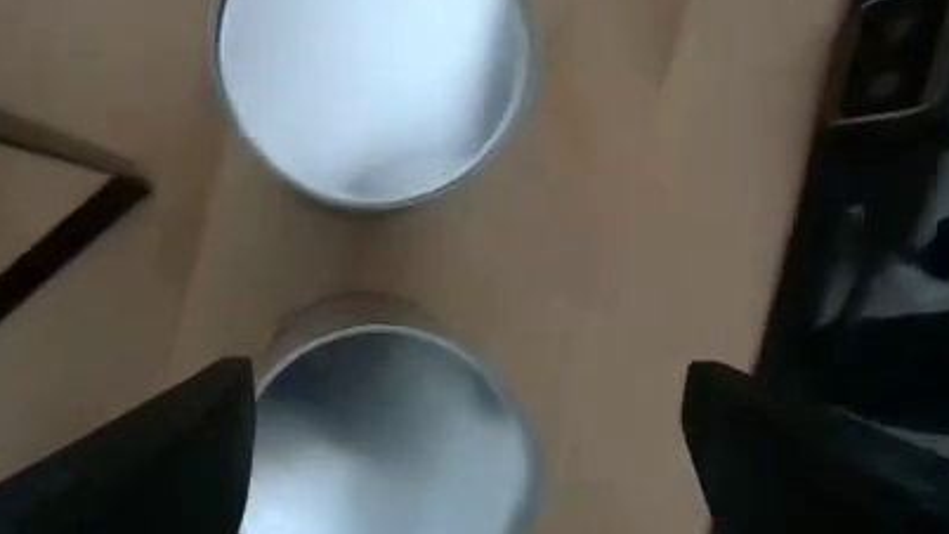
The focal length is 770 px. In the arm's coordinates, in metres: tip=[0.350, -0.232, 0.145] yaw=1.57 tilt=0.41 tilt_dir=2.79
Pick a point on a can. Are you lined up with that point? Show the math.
Can: at (388, 461)
Going straight down, the gripper lands at: (428, 367)
Offset right in the picture ≈ -0.008 m
Offset up in the picture ≈ -0.020 m
Picture right, in the arm's axes = (cos(yaw), sin(yaw)) = (cos(1.57), sin(1.57)) = (0.001, 1.000)
Picture up, in the arm's axes = (-sin(yaw), cos(yaw)) = (-1.000, 0.001)
Move = offset right × picture right + offset up × picture up = -0.008 × (0.001, 1.000) + (-0.020) × (-1.000, 0.001) = (0.020, -0.008) m
New position = tip + move = (0.350, -0.232) + (0.020, -0.008) = (0.370, -0.240) m
Length of the move = √(0.020² + (-0.008)²) = 0.022 m
Lined up (within 0.02 m)? 0.022 ≥ 0.02, so no
